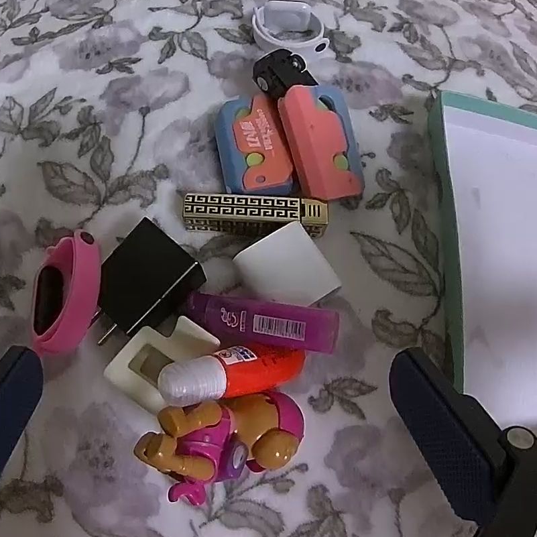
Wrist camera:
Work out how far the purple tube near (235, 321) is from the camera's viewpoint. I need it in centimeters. 19.5 centimeters from the camera.
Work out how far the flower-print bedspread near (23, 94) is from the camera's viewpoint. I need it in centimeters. 30.6 centimeters from the camera.
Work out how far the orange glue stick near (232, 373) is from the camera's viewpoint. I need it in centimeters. 16.5 centimeters from the camera.
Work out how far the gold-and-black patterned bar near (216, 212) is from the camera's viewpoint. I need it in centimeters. 22.5 centimeters from the camera.
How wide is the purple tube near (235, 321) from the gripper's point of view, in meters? 0.019 meters or so.
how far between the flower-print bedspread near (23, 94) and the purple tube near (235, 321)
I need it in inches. I get 10.2 inches.
